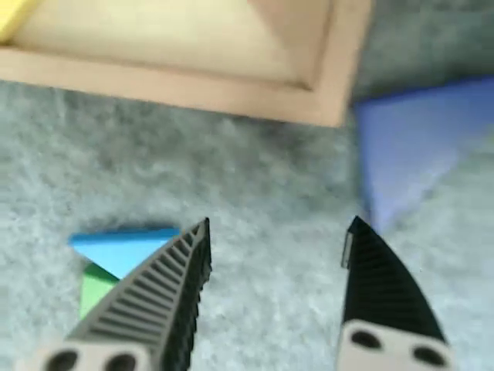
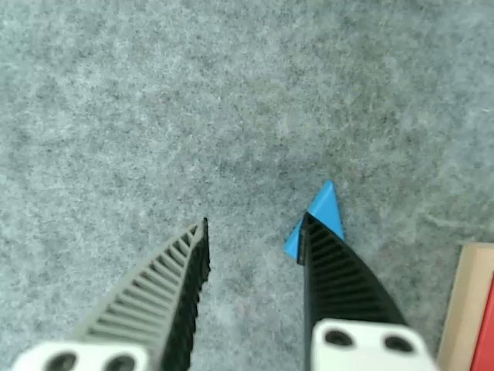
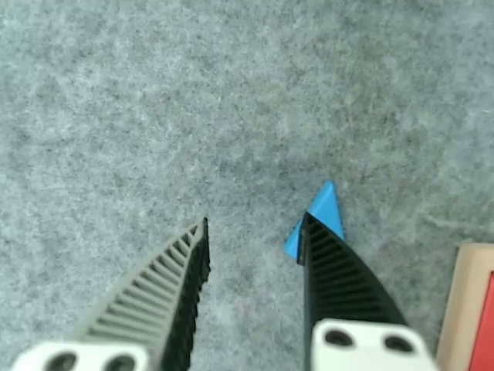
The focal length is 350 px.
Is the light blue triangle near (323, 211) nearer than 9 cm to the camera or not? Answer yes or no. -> No.
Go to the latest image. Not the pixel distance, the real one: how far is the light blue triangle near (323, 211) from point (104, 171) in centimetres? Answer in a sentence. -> Taking depth into account, the light blue triangle near (323, 211) and point (104, 171) are 8.8 cm apart.
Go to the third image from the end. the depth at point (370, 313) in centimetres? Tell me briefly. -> The scene depth at point (370, 313) is 8.1 cm.
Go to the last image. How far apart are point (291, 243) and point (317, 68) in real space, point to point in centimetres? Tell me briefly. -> Point (291, 243) and point (317, 68) sit about 7.0 cm from each other.
